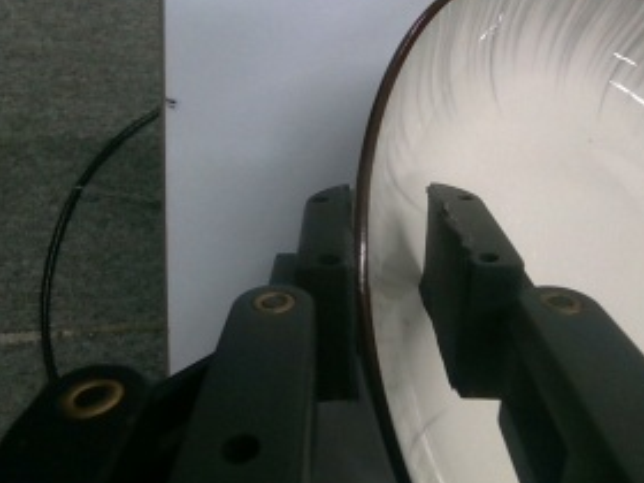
1. Depth of point x=426, y=90 from the viewer?
About 121 millimeters.
2. Please identify which of point x=465, y=175 and point x=353, y=394 is nearest the camera.
Point x=353, y=394.
3. In the actual world, point x=486, y=90 is how far from point x=468, y=143?
About 16 millimeters.
